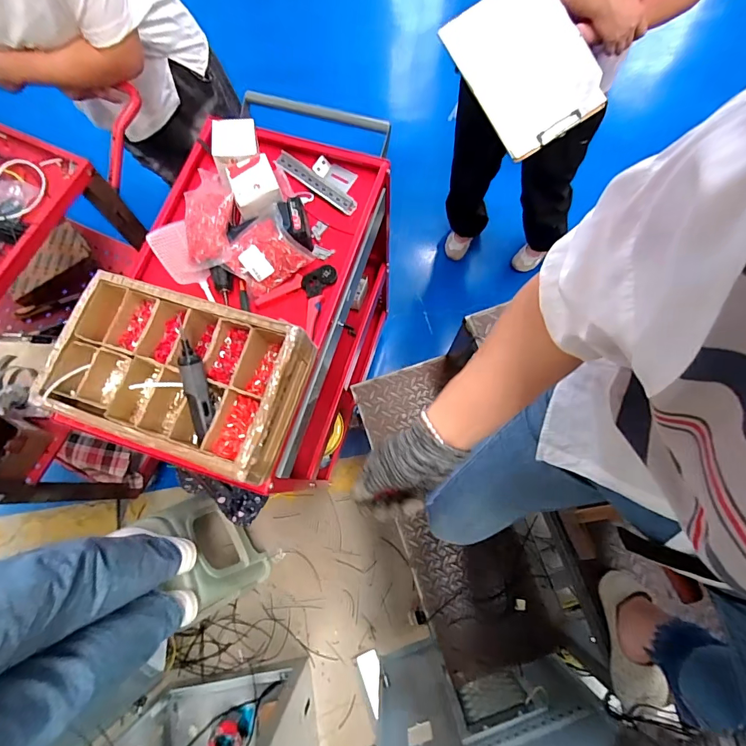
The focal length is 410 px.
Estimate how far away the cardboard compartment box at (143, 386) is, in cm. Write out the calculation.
Opposite edges: (58, 337), (294, 415)
Real size across the view: about 41.6 cm
Size in pixels = sqrt((294 - 58)^2 + (415 - 337)^2) = 249 px
Depth = focal length * real size / size in pixels = 410 * 41.6 / 249 = 68.5 cm
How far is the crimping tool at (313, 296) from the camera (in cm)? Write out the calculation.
Opposite edges: (335, 268), (303, 328)
Real size across the view: about 13.7 cm
Size in pixels = sqrt((335 - 303)^2 + (328 - 268)^2) = 68 px
Depth = focal length * real size / size in pixels = 410 * 13.7 / 68 = 82.6 cm
